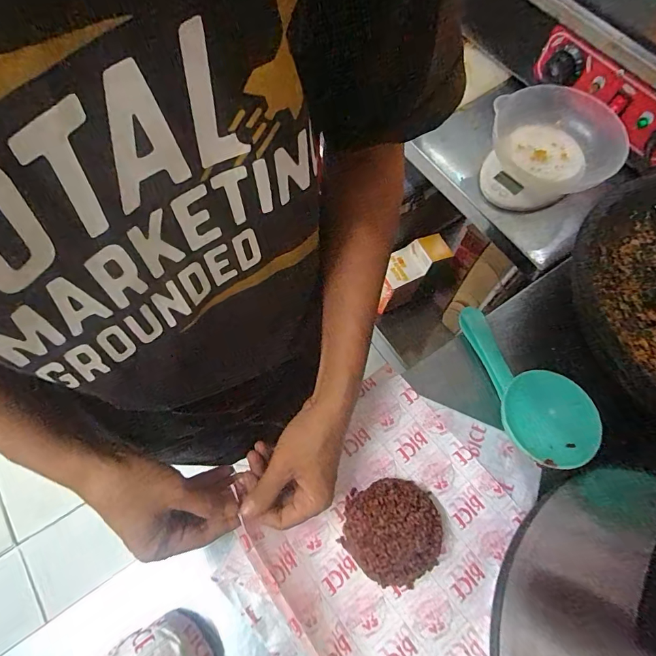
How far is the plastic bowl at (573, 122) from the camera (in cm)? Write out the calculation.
Edge pixels: (492, 140), (628, 140)
True size: about 18.7 cm
Apparent size = 628 - 492 = 136 px
Focal length: about 400 px
Distance = focal length * true size / apparent size = 400 * 18.7 / 136 = 55.0 cm
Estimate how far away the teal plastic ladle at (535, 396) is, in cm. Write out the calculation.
Edge pixels: (458, 322), (602, 433)
True size: about 20.3 cm
Apparent size = sqrt((602 - 458)^2 + (433 - 322)^2) = 182 px
Distance = focal length * true size / apparent size = 400 * 20.3 / 182 = 44.6 cm
